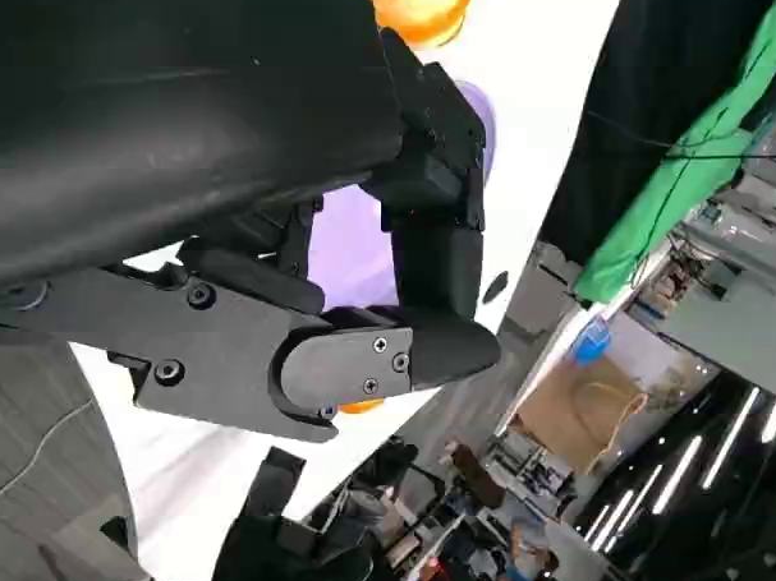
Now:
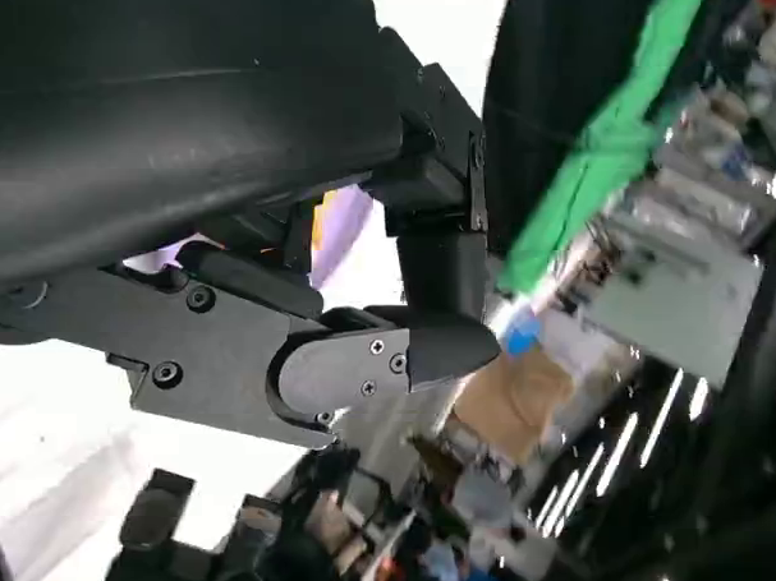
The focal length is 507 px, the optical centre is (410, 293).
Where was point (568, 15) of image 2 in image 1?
[675, 17]
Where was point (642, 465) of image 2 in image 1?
[704, 489]
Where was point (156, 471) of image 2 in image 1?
[272, 449]
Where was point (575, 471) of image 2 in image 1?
[630, 489]
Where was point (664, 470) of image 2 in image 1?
[728, 498]
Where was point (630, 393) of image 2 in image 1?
[695, 411]
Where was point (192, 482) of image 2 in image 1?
[303, 461]
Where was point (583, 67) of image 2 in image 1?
[687, 70]
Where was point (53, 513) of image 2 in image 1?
[170, 483]
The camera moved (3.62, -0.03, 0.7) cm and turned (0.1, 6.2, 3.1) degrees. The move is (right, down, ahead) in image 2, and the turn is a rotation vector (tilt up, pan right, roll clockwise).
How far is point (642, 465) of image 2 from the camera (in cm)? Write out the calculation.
In image 1: (704, 489)
Lens distortion: small
Without the rotation = (704, 489) rotated by (-0.1, -6.2, -3.1) degrees = (644, 465)
Parallax in x = 644 - 642 = 2 px, too small to triangulate
Depth: about 398.2 cm
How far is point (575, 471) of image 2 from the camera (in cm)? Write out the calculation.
In image 1: (630, 489)
Lens distortion: small
Without the rotation = (630, 489) rotated by (-0.1, -6.2, -3.1) degrees = (577, 472)
Parallax in x = 577 - 575 = 2 px, too small to triangulate
Depth: about 445.1 cm
